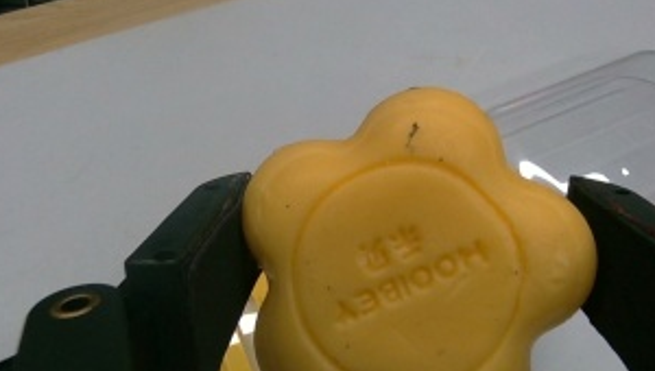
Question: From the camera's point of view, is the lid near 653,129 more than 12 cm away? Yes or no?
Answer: yes

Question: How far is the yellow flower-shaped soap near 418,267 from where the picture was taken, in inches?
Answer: 2.9 in

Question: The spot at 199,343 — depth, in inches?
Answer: 2.8 in

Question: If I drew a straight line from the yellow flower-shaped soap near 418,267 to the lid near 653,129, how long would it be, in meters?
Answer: 0.231 m

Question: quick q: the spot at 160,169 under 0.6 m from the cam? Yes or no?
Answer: yes

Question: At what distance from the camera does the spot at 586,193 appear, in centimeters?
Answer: 8.5 cm

